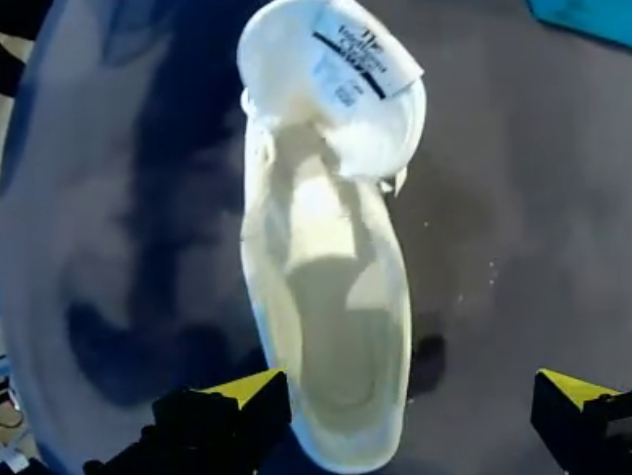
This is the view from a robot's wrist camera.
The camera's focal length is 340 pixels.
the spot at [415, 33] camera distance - 0.258 m.
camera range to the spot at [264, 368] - 0.240 m.
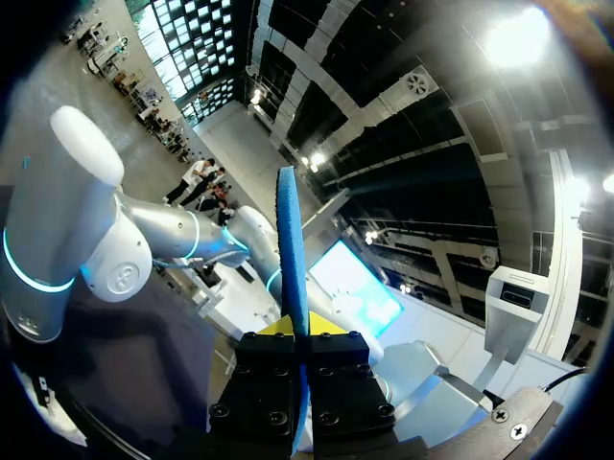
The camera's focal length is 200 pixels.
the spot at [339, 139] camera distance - 4.973 m.
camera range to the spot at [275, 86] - 5.304 m.
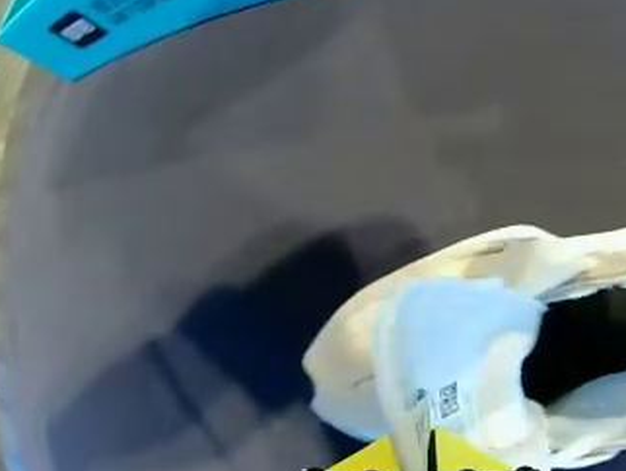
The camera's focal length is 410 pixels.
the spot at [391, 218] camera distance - 0.245 m.
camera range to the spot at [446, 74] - 0.245 m.
